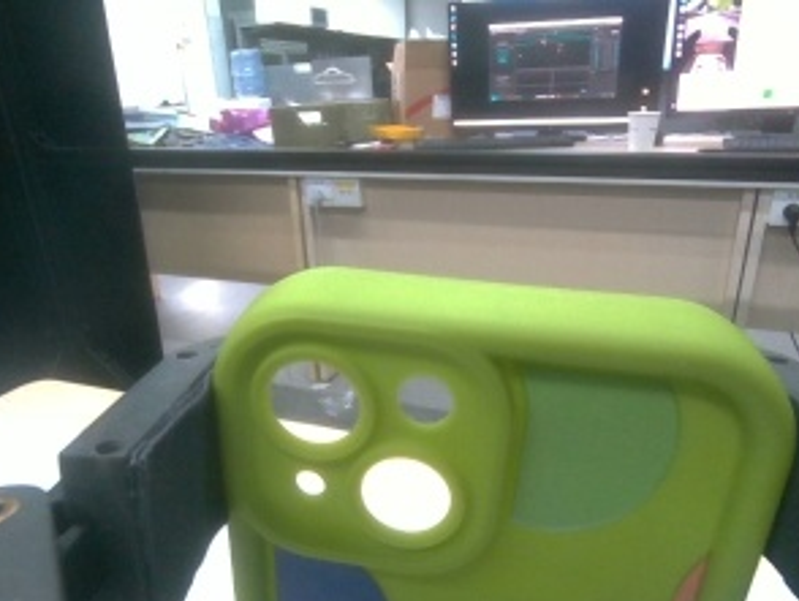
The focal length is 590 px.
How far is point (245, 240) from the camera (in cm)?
183.9
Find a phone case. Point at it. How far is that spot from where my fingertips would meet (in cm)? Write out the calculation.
Where the fingertips would meet: pixel (462, 361), depth ≈ 11.2 cm
Phone case: pixel (506, 447), depth ≈ 7.8 cm
Forward = object depth - fingertip depth = 7.8 - 11.2 = -3.4 cm
Right of the fingertips ≈ 0.3 cm
Down from the fingertips ≈ 0.9 cm
Distance = sqrt(forward^2 + right^2 + down^2) = sqrt((-3.4)^2 + 0.3^2 + 0.9^2) = 3.5 cm
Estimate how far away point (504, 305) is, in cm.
7.8
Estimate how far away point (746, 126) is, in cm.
161.3
